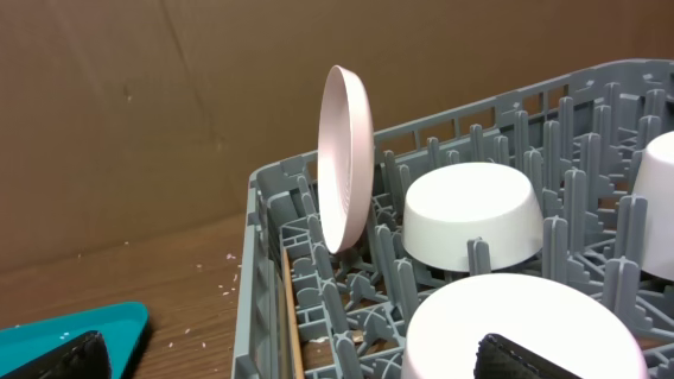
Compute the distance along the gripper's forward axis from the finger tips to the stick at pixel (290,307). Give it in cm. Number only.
22.0
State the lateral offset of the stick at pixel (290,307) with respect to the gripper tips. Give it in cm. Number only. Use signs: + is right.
-0.2
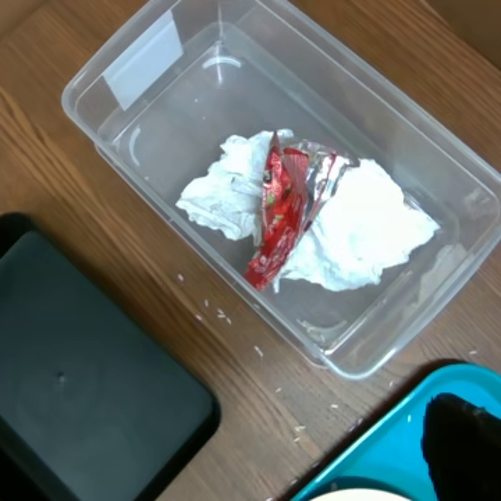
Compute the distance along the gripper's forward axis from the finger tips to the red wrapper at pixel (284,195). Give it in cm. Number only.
29.6
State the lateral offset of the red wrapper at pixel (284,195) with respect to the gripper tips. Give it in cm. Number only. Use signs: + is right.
6.3
